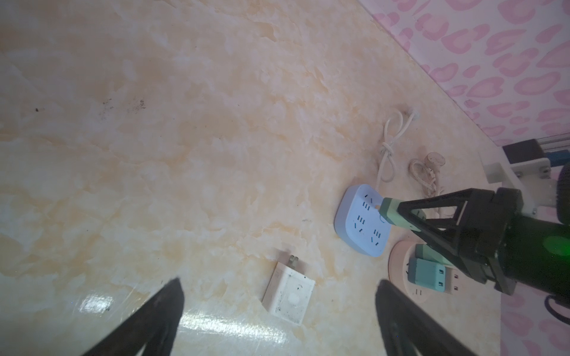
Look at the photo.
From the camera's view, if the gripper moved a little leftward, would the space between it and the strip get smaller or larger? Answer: Larger.
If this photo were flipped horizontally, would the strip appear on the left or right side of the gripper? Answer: Left.
